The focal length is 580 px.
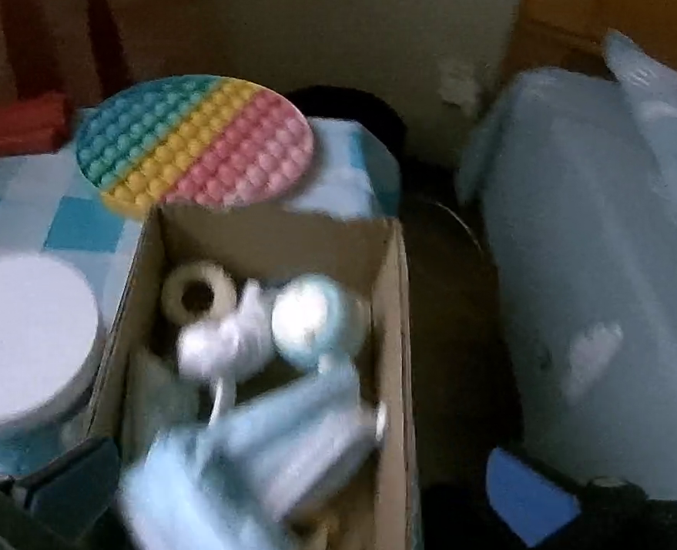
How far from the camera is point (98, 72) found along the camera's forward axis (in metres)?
0.676

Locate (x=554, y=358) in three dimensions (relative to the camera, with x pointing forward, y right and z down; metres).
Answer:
(0.735, 0.293, 0.109)

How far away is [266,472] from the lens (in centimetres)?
23.1

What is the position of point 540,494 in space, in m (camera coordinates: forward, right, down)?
(0.108, 0.042, 0.045)

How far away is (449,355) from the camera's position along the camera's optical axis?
96.6 centimetres

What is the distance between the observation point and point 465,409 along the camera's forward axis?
0.898m

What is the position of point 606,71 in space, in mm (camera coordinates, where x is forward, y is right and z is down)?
(925, 492, -378)

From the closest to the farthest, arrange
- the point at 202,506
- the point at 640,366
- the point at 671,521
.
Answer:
1. the point at 671,521
2. the point at 202,506
3. the point at 640,366

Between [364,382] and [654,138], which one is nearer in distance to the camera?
[364,382]

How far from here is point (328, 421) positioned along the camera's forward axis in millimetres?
253

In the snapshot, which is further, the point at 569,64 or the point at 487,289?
the point at 487,289

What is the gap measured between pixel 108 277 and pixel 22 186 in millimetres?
129

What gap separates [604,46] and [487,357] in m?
0.597

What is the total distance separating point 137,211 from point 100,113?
13.2cm

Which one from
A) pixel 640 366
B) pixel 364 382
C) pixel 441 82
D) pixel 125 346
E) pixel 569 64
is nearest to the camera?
pixel 125 346

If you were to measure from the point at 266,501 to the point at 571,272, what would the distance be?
2.034 feet

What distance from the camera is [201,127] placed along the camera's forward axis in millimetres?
448

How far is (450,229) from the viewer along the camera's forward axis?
115.7 centimetres

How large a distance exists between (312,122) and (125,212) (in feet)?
0.618

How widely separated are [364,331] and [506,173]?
0.762 metres

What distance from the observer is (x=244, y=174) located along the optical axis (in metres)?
0.416

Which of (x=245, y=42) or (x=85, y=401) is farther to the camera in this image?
(x=245, y=42)

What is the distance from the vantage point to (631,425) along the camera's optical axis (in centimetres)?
55.2
